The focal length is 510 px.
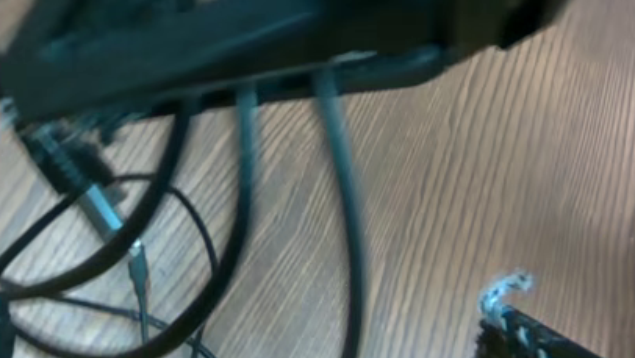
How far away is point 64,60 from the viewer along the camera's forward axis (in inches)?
3.05

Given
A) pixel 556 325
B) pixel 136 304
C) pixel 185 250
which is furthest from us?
pixel 556 325

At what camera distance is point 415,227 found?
0.430 metres

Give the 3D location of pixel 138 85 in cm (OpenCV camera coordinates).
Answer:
(-2.7, -1.4, 7.2)

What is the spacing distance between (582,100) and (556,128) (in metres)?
0.052

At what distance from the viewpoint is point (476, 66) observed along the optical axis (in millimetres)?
515

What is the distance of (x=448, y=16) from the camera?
0.211ft

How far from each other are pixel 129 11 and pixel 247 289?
0.316 m

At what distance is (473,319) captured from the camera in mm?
410

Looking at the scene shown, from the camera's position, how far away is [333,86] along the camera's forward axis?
0.094 metres

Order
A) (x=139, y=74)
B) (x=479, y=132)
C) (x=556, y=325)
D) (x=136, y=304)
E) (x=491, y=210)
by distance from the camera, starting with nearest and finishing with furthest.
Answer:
(x=139, y=74) < (x=136, y=304) < (x=556, y=325) < (x=491, y=210) < (x=479, y=132)

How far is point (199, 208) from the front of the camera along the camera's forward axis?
0.392 m

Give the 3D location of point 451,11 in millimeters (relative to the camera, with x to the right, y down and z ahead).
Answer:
(16, -20, 63)

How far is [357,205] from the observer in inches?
16.47

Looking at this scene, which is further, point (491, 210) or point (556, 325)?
point (491, 210)

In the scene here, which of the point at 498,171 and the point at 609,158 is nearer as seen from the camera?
the point at 498,171

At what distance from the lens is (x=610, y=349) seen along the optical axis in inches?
16.86

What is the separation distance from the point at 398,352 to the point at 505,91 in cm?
27.4

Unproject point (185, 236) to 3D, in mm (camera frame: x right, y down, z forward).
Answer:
(-101, 44, 381)

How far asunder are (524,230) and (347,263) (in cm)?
15.9

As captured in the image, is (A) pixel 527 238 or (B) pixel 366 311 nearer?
(B) pixel 366 311

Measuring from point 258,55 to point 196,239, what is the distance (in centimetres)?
33.4

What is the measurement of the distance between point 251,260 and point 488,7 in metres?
0.338
